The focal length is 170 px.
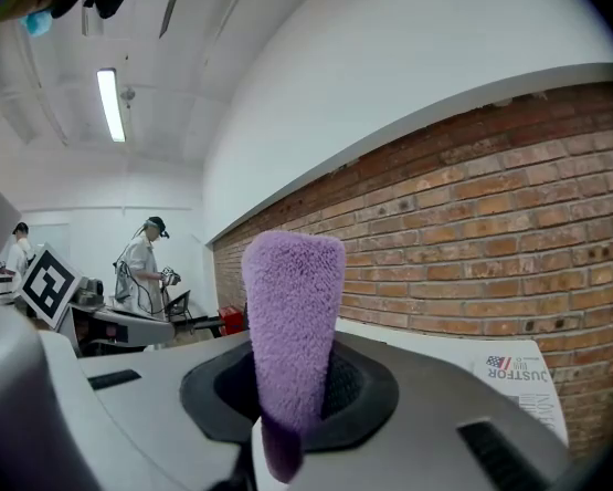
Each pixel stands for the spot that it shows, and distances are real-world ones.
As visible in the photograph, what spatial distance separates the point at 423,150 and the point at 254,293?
0.682m

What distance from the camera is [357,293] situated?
2.275ft

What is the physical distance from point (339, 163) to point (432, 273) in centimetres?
54.1

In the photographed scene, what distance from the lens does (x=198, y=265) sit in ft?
8.652

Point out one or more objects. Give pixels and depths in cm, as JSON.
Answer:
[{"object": "purple cloth", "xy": [293, 305], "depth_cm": 6.0}]

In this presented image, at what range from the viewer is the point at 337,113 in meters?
0.551

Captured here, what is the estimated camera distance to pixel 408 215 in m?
0.537

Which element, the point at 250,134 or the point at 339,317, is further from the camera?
the point at 250,134

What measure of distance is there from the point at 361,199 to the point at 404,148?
25.7cm

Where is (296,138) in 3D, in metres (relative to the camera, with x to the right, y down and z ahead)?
(-0.042, -0.522, 0.734)

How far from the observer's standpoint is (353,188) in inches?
27.17

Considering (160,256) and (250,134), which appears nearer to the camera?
(250,134)

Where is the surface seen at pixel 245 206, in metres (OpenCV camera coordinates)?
(-0.458, -0.298, 1.193)

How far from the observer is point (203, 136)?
7.056 feet

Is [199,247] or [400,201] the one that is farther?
[199,247]

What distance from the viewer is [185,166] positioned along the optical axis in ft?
8.588

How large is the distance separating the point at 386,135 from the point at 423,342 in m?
0.688

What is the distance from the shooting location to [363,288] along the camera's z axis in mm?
669
